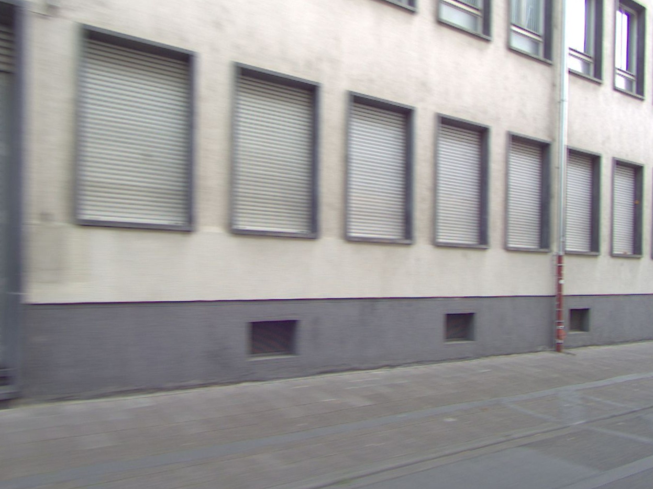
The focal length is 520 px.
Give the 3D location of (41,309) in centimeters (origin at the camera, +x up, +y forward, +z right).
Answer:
(-63, 496, -290)

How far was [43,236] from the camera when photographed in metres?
5.03

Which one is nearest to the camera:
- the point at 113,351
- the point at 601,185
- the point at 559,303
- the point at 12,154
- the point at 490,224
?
the point at 12,154

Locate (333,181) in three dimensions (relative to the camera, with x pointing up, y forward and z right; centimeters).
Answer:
(84, 730, 8)

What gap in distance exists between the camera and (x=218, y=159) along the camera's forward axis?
20.5 ft

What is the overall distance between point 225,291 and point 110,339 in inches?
57.8

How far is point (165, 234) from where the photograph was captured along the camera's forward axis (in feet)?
19.0

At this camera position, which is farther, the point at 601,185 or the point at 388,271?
the point at 601,185

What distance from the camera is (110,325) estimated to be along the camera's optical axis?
17.7 feet

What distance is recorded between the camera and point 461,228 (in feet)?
30.1

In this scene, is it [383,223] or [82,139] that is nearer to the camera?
[82,139]

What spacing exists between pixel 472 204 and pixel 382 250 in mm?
2398

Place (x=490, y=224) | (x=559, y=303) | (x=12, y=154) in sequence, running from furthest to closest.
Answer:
(x=559, y=303), (x=490, y=224), (x=12, y=154)

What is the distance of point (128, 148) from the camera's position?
5673 millimetres

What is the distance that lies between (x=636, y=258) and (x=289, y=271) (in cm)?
948

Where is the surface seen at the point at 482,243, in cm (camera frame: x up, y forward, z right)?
(0, 922, 266)

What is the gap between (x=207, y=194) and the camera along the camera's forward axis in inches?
241

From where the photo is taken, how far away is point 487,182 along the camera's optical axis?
943 centimetres

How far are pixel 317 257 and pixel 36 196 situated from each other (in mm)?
3568

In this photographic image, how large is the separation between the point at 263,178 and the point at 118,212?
197 cm

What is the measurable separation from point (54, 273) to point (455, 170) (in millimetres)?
6568

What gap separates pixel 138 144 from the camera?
5809 mm

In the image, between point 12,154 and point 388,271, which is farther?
point 388,271
